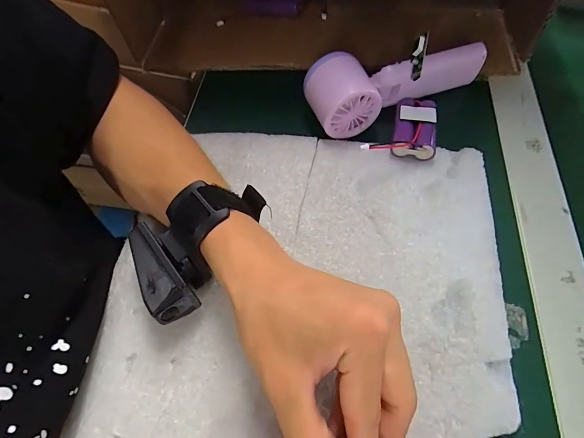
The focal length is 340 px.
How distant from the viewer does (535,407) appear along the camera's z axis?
211mm

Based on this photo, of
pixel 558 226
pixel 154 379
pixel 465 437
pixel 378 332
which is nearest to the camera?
pixel 378 332

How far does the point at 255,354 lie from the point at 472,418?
0.14 metres

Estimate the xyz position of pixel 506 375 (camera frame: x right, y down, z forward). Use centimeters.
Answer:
(13.4, 9.7, 21.4)

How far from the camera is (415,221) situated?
10.41 inches

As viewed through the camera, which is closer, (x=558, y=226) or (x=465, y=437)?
(x=465, y=437)

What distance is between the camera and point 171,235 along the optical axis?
230mm

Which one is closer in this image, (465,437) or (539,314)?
(465,437)

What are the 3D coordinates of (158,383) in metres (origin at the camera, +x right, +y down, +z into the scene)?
(-0.085, 0.104, 0.217)

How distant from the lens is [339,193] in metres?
0.28

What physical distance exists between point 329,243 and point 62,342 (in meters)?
0.18

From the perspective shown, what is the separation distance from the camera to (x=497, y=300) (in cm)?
23.2

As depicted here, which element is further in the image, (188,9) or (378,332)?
(188,9)

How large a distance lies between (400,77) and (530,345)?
0.23 m

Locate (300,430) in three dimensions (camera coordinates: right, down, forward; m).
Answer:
(0.004, 0.095, 0.155)

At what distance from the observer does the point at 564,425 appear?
205mm

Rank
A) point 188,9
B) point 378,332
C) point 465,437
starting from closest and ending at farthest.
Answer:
point 378,332 → point 465,437 → point 188,9

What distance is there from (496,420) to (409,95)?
25.7 centimetres

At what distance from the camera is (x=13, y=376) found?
7.11 inches

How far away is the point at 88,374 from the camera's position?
0.22m

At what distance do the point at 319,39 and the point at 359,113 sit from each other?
192 millimetres

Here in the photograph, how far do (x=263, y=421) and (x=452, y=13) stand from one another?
465 millimetres

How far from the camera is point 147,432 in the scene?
0.20 meters
